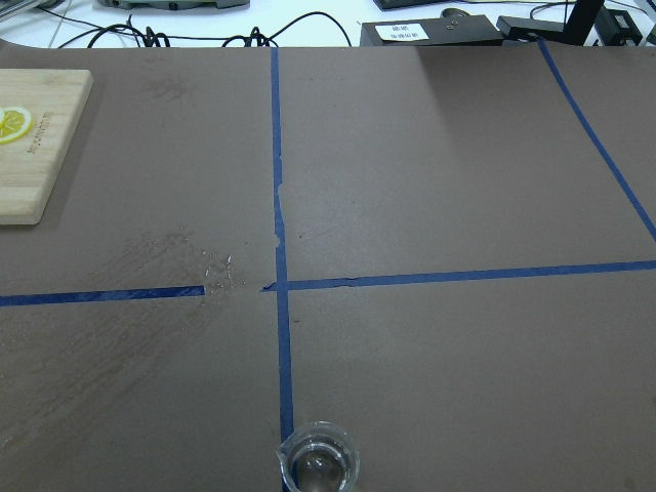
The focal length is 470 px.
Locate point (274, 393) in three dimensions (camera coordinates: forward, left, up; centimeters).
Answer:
(38.2, 4.4, -12.0)

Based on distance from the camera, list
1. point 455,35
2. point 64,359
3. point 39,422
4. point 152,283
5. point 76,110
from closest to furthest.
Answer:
point 39,422, point 64,359, point 152,283, point 76,110, point 455,35

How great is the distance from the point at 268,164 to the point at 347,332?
0.731 feet

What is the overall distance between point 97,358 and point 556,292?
417 mm

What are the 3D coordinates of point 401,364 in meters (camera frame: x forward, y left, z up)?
(0.404, -0.061, -0.102)

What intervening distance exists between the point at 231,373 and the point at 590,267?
364 millimetres

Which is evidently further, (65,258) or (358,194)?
(358,194)

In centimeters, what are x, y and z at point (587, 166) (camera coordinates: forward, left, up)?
(56.5, -30.8, 9.3)

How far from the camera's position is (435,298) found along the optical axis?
0.444 meters

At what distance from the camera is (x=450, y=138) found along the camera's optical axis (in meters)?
0.580

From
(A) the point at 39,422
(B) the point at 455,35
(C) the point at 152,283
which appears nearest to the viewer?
(A) the point at 39,422

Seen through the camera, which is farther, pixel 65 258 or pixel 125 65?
pixel 125 65

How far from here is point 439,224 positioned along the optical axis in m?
0.498

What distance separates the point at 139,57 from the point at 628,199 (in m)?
0.638

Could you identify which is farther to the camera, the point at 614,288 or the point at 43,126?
the point at 43,126

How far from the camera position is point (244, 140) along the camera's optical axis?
1.827 feet

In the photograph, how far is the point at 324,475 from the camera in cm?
34.7

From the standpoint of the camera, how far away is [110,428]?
35.9 cm

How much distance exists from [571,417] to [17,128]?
615 millimetres

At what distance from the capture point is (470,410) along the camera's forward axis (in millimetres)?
383

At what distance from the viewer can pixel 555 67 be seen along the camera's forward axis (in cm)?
68.3

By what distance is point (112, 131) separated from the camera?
553mm

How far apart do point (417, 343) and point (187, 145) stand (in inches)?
13.45
